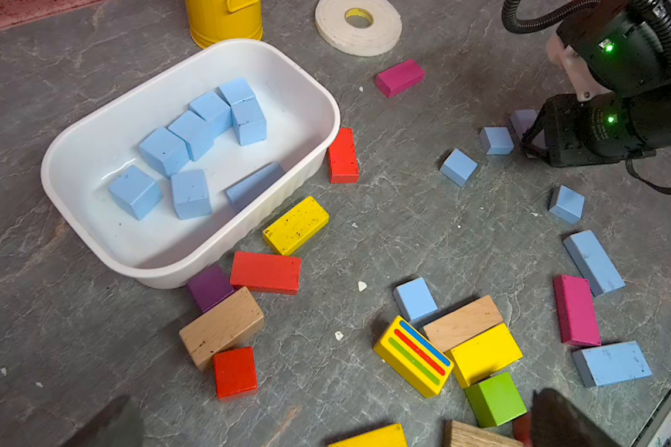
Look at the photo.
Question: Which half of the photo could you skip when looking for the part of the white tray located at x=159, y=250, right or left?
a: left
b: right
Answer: b: right

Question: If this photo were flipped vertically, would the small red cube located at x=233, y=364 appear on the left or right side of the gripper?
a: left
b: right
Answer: a: left

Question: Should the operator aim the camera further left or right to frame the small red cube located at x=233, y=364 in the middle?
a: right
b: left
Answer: b: left

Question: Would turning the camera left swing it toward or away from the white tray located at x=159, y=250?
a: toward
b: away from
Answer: a: toward

